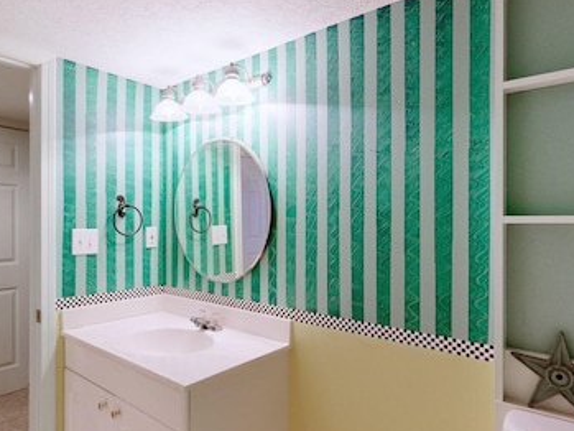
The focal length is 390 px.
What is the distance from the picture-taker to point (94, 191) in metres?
1.91

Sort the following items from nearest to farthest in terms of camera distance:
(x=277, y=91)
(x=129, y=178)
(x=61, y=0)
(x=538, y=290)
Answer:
(x=538, y=290) → (x=61, y=0) → (x=277, y=91) → (x=129, y=178)

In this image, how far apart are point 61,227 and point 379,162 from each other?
144 centimetres

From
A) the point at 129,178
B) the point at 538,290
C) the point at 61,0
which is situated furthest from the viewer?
the point at 129,178

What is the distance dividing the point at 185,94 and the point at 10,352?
237 centimetres

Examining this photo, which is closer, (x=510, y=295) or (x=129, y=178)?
(x=510, y=295)

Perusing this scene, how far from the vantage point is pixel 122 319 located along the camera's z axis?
1981 mm

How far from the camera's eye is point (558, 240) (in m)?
1.12

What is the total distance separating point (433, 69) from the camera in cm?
131

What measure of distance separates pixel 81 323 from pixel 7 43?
1.27m

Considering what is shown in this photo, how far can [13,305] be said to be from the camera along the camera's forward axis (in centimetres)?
287

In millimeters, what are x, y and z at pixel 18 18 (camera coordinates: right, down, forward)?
(-1022, -745, 1481)

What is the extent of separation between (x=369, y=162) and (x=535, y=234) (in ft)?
1.88

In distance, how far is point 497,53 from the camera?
1126 mm

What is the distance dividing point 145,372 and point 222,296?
1.94 ft

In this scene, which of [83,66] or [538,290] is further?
[83,66]

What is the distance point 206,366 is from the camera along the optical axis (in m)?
1.38

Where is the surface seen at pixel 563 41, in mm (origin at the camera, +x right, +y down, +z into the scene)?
(775, -486, 1133)

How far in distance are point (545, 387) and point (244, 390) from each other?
946 millimetres

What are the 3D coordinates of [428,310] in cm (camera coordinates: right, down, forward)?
(47, 32, 131)

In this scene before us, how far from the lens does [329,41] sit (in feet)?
5.13

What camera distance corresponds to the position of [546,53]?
1.16m

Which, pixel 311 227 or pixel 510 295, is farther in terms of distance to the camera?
pixel 311 227
